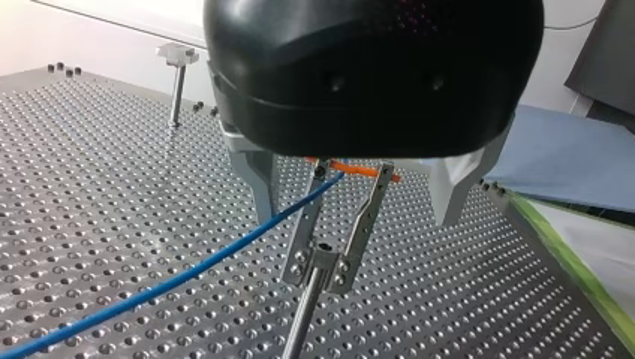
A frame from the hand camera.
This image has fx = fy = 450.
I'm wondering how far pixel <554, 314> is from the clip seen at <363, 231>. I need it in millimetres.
358 millimetres.
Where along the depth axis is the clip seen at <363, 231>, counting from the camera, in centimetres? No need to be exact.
19 centimetres.
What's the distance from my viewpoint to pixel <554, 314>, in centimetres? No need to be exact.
46 centimetres.
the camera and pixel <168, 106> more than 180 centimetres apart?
Nope.
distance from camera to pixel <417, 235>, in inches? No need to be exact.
21 inches.
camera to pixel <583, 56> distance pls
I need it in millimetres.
1402 millimetres.
